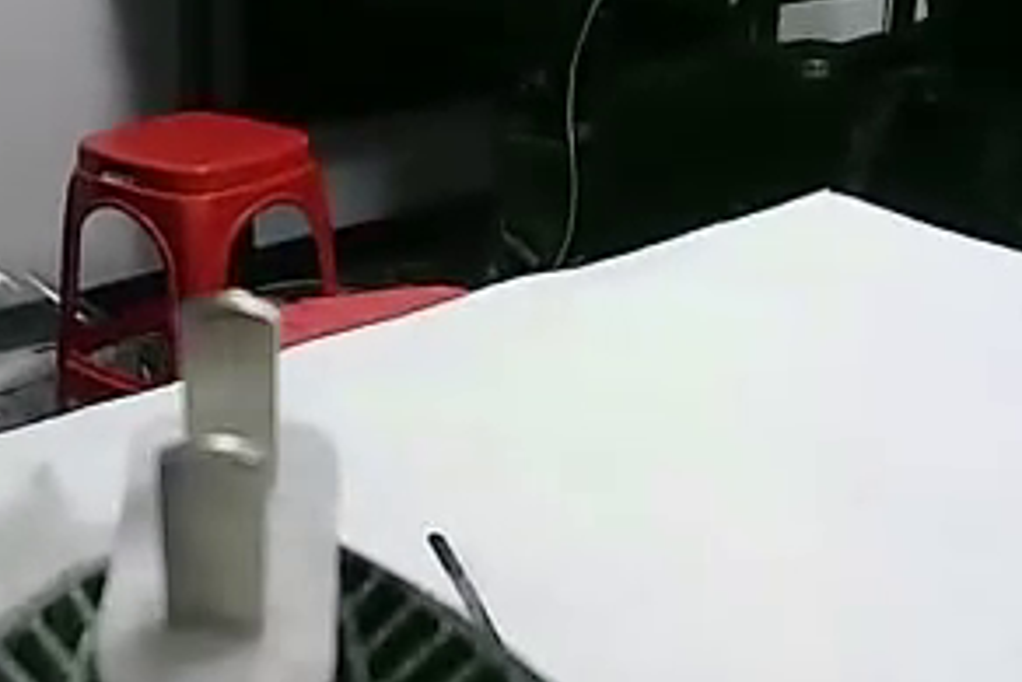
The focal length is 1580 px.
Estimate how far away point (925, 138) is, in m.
1.73
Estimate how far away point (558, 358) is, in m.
0.56
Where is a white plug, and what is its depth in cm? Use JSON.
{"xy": [215, 645], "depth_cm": 10.5}
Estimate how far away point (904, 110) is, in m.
1.76
